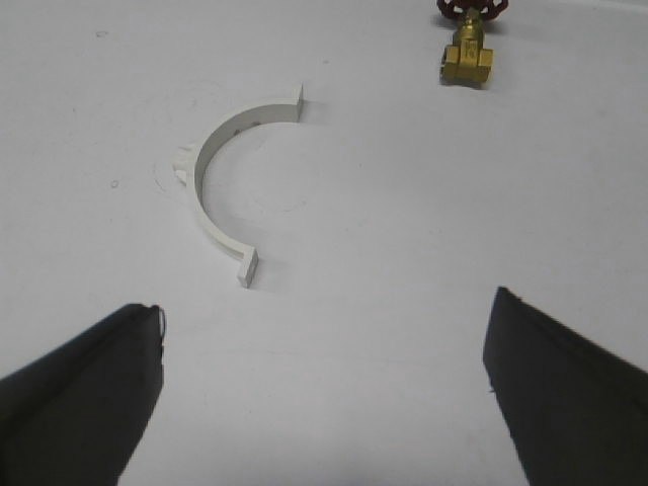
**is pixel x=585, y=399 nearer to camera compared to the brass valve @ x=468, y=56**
yep

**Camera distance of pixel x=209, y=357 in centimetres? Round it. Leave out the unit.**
30

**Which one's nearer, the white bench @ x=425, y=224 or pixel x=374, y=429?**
pixel x=374, y=429

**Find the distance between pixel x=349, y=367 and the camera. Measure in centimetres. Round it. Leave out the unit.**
30

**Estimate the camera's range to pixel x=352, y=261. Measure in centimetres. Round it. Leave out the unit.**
33

